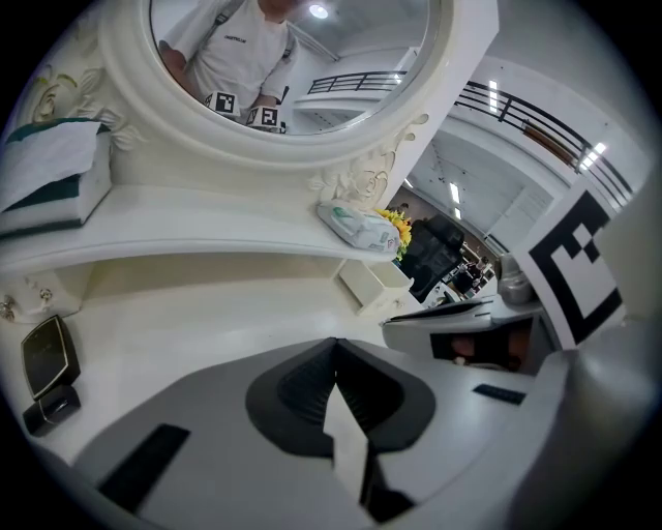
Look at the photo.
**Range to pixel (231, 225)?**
Around 5.7 inches.

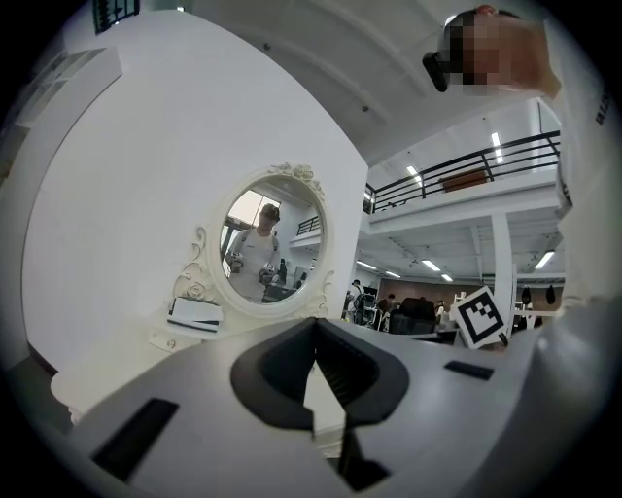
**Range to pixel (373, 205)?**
Around 134.0 inches.

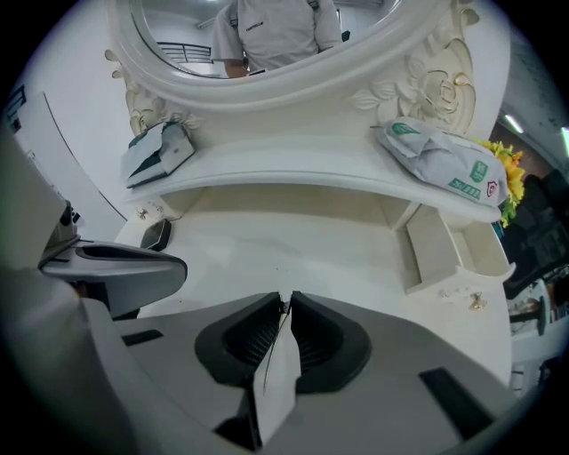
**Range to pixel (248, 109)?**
Around 6.1 inches.

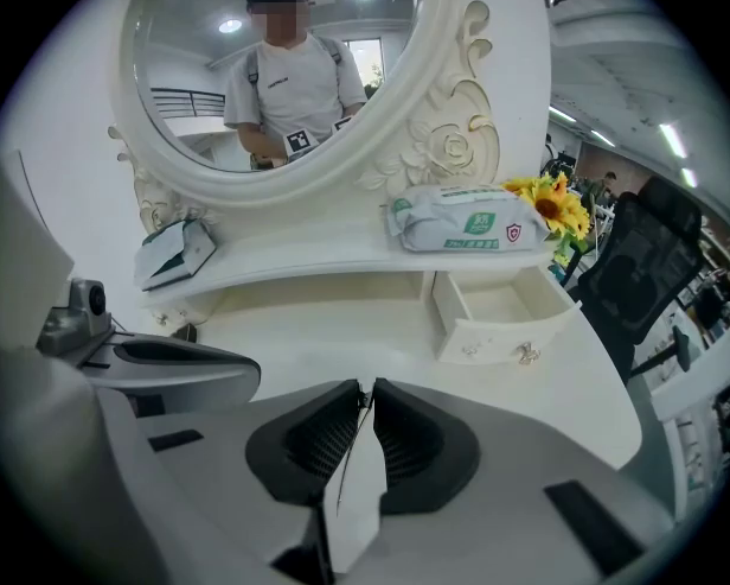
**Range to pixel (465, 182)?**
Around 8.7 inches.

